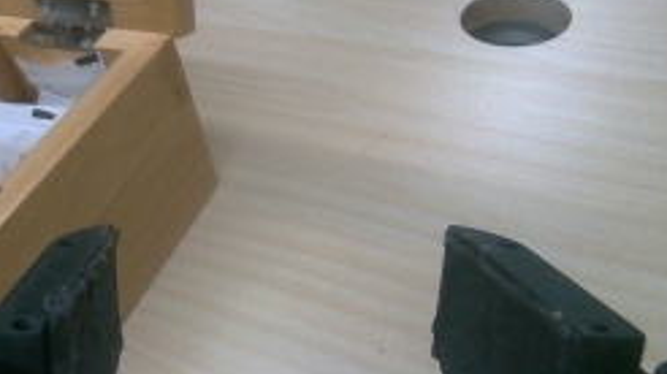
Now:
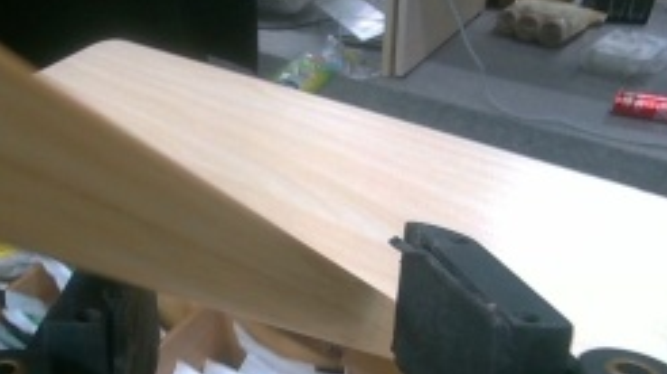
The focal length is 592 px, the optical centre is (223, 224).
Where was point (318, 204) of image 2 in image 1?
hidden
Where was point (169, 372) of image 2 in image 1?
out of view
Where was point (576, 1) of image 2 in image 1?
out of view
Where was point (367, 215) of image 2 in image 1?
hidden
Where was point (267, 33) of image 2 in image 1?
out of view
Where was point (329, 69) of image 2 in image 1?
out of view
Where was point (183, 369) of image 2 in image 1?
out of view
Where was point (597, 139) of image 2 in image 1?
out of view
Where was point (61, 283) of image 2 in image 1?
out of view
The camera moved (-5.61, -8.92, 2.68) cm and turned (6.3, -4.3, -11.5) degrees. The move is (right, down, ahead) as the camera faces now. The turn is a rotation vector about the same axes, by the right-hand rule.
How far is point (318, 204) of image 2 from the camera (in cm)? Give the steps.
In image 1: hidden, so can't triangulate
Estimated depth ~ 36.3 cm
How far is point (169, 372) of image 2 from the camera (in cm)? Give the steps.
In image 1: out of view, so can't triangulate
Estimated depth ~ 20.7 cm
